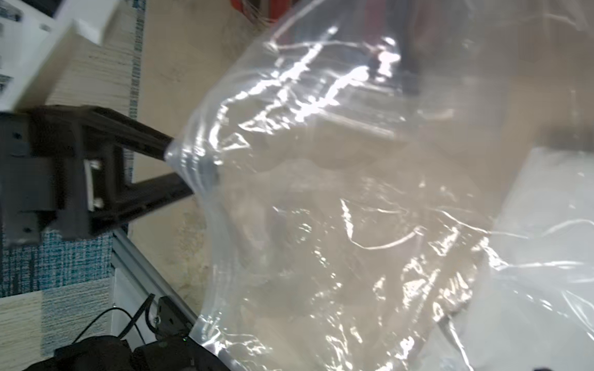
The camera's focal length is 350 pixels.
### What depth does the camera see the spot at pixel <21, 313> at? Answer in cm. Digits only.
68.8

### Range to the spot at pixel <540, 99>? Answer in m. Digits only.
0.184

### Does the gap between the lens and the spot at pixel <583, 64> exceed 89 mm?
yep

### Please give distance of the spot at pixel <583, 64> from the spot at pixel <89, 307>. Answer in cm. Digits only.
85.3

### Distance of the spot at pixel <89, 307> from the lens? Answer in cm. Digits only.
75.5

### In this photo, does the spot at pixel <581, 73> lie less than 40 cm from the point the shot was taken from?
yep

